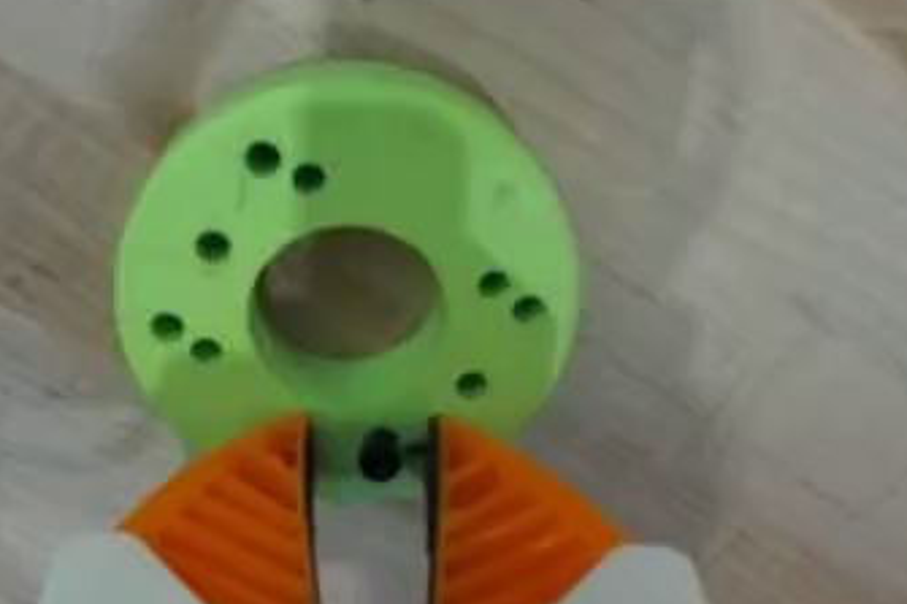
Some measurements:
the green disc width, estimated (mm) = 86
